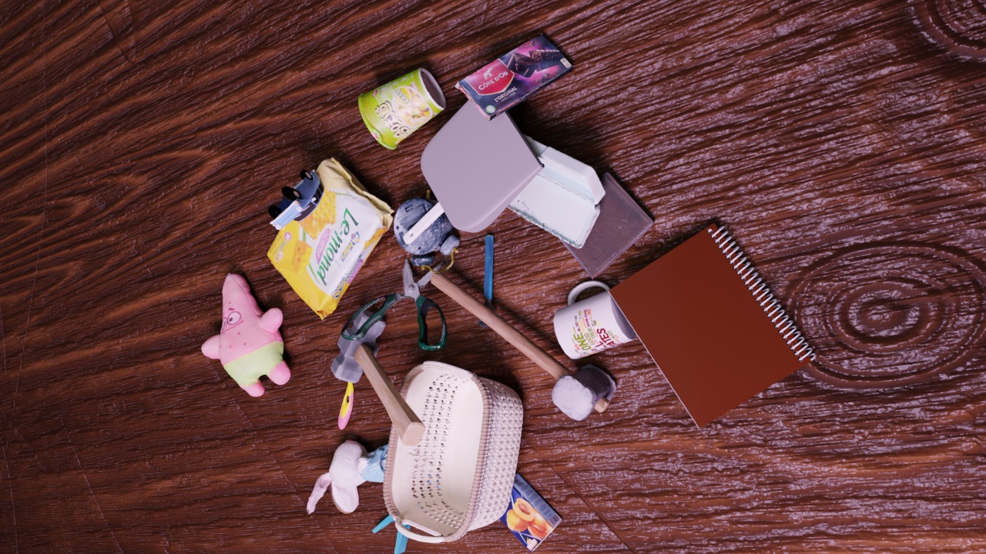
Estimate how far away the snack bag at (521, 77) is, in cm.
98.4
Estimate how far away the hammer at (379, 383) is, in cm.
107.9
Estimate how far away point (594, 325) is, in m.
0.95
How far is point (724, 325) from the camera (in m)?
0.90
